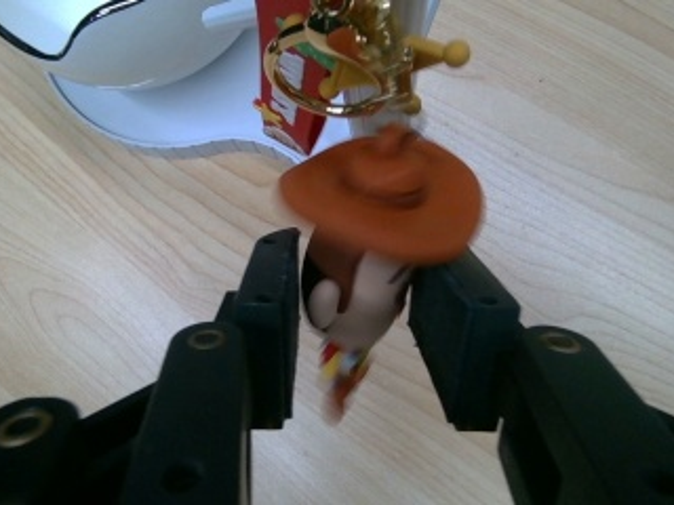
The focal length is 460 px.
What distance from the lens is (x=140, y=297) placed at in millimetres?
229

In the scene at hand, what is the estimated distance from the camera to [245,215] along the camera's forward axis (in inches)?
9.04

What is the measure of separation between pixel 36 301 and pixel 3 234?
4.3cm

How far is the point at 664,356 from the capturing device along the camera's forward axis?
0.675 ft

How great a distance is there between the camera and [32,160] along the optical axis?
24.4cm

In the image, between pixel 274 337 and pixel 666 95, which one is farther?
pixel 666 95

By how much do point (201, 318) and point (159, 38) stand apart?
0.416 feet

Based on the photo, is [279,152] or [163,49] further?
[279,152]

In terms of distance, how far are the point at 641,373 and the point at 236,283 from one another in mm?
189

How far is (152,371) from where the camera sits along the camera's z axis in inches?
8.80

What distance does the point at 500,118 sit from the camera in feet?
0.741

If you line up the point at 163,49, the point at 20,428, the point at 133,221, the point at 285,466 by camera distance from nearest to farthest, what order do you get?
the point at 20,428
the point at 163,49
the point at 285,466
the point at 133,221

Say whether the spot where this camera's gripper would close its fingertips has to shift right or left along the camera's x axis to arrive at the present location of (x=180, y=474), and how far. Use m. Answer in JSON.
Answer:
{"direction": "left", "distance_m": 0.021}

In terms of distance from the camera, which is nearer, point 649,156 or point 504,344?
point 504,344

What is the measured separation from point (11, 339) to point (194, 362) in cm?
22.6

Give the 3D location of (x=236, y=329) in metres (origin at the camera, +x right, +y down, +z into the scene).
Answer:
(-0.016, 0.012, 0.073)

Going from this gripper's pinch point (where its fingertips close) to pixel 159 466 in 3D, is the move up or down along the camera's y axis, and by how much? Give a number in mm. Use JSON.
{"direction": "down", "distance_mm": 17}

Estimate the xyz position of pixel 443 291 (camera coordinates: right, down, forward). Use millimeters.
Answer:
(19, 7, 85)

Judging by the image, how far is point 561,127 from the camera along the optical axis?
22.3cm

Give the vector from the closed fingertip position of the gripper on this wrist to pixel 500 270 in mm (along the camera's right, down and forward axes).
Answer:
(71, 2, 104)

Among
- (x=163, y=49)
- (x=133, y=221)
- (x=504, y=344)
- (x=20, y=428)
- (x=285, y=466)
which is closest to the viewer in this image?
(x=20, y=428)

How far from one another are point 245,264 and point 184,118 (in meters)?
0.078

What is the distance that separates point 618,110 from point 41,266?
30.1 centimetres

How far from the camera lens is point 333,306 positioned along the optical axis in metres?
0.094

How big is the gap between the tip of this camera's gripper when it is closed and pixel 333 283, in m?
0.020

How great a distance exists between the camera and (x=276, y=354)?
7.7 centimetres

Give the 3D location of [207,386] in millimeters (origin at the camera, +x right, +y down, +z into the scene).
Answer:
(-17, 18, 61)
